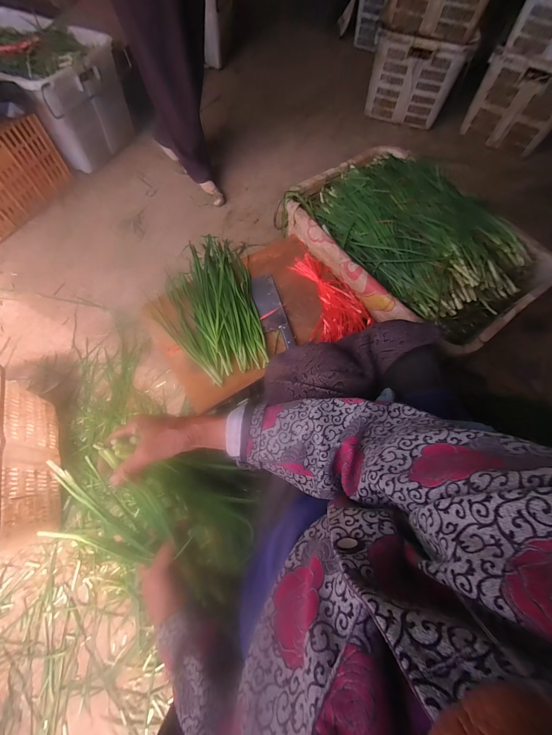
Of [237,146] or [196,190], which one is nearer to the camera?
[196,190]

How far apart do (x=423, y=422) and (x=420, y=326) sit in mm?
255

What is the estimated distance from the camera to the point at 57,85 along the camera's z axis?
3.922 feet

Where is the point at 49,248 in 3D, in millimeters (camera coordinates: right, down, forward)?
(-1007, -531, 1281)

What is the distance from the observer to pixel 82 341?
3.616ft

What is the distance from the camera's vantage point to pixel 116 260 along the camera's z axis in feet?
4.167

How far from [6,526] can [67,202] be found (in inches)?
59.70

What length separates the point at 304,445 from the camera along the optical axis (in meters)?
0.380

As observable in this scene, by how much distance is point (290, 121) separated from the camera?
1773 millimetres

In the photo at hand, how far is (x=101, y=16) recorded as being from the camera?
145.9cm

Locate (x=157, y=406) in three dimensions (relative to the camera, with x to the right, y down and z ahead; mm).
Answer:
(-400, 132, 977)

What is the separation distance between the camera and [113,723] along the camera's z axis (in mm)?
675

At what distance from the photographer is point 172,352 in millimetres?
719

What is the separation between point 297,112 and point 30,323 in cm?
194.9

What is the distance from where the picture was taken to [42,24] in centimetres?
142.8

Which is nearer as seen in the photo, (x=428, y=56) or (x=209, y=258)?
(x=209, y=258)

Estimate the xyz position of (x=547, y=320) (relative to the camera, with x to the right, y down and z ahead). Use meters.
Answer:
(1.003, -0.175, 1.064)

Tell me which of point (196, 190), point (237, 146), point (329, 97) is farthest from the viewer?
point (329, 97)

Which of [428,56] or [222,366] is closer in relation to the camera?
[222,366]

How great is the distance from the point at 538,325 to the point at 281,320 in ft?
3.221

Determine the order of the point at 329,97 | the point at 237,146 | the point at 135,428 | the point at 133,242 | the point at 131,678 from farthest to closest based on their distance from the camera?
the point at 329,97
the point at 237,146
the point at 133,242
the point at 131,678
the point at 135,428

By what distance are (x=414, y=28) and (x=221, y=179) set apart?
121.0cm

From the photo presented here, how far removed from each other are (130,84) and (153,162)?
0.347 meters
